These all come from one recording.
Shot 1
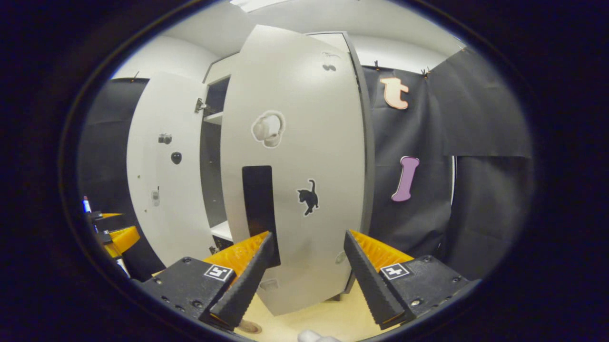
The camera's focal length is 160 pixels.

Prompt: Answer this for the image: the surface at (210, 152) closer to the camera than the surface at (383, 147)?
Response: Yep.

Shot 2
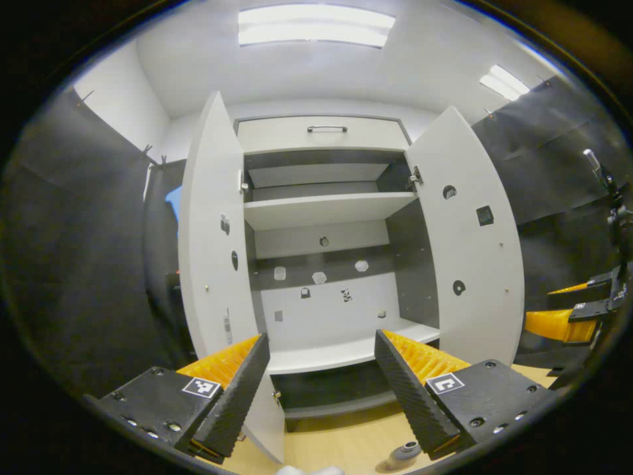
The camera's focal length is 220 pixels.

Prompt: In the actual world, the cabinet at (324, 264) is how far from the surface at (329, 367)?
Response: 39.5 cm.

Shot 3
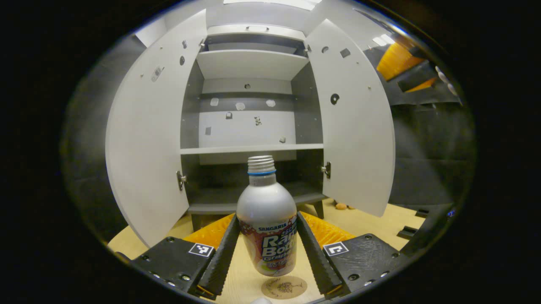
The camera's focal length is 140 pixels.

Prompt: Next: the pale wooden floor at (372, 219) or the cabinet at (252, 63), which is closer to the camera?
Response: The pale wooden floor.

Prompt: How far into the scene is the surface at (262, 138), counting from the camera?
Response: 65.7 cm.

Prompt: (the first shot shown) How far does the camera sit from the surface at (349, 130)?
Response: 26.8 cm.

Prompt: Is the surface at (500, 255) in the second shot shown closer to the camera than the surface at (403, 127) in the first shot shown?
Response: Yep.

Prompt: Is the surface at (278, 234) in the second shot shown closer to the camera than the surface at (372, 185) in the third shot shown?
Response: Nope.

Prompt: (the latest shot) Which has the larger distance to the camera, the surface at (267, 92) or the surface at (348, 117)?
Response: The surface at (267, 92).

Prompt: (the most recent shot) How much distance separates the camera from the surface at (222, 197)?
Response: 45.6 cm.

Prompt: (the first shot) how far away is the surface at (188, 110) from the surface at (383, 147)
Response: 92.6 cm.

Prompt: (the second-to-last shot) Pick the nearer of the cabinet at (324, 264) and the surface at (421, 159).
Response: The surface at (421, 159).

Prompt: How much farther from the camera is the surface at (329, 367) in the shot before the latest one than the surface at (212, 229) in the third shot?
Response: 29.8 cm.

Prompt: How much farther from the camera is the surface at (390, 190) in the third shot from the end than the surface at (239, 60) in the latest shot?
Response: 34.3 cm.

